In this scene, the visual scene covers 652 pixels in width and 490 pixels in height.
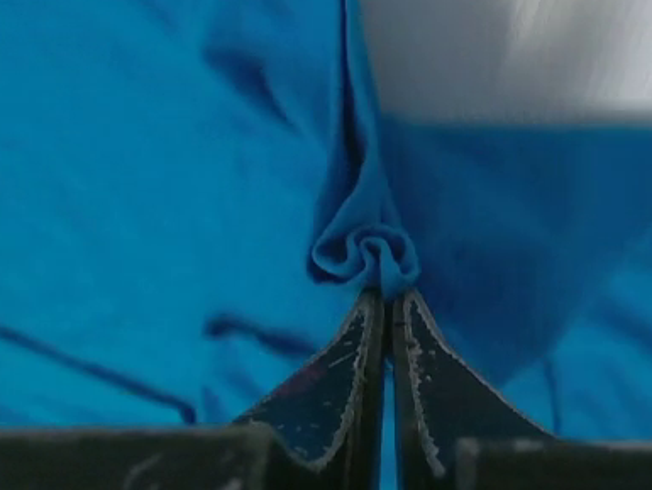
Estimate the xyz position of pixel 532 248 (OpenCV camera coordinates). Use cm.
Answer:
(6.8, 0.1, 21.4)

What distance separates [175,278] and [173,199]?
1.64 inches

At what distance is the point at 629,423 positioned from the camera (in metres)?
0.238

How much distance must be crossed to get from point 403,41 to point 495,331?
0.107m

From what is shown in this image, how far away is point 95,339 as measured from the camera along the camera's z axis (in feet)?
1.147

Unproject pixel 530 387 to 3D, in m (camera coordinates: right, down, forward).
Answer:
(0.078, 0.054, 0.248)

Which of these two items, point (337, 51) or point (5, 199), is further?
point (5, 199)

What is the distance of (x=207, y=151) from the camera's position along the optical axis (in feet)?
0.840

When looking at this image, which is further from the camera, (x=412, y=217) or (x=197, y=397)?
(x=197, y=397)

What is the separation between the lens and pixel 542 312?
0.224 m

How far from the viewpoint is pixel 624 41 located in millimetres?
174

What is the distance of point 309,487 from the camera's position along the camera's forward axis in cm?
4.2

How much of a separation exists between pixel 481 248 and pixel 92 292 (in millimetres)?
196

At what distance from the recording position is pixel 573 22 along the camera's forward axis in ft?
0.579

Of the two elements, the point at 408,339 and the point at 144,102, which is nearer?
the point at 408,339

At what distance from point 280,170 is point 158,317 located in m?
0.114

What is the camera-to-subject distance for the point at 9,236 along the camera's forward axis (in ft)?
1.091

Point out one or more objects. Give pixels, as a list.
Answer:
- shirt (368,253)
